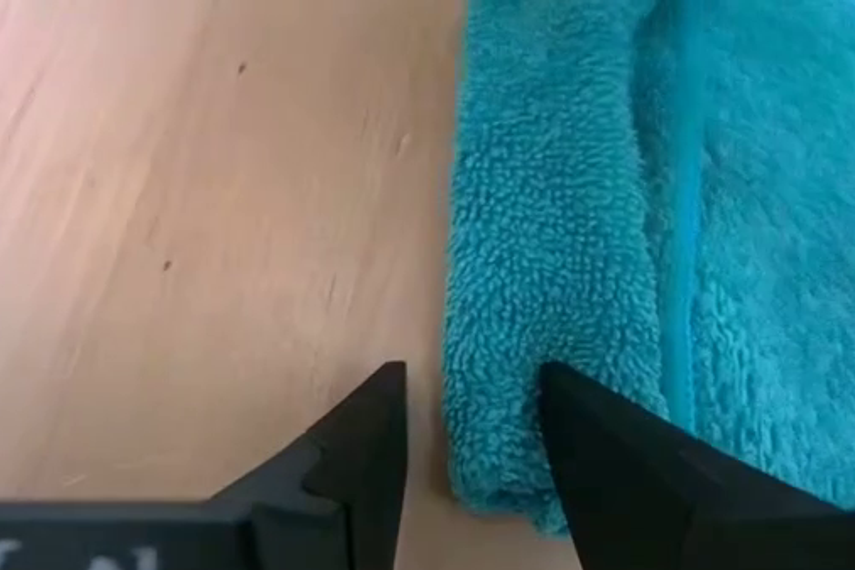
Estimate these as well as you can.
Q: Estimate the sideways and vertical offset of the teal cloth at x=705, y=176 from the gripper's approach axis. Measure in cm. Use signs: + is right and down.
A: +5.8, -3.8
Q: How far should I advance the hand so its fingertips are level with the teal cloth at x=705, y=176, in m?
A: 0.039
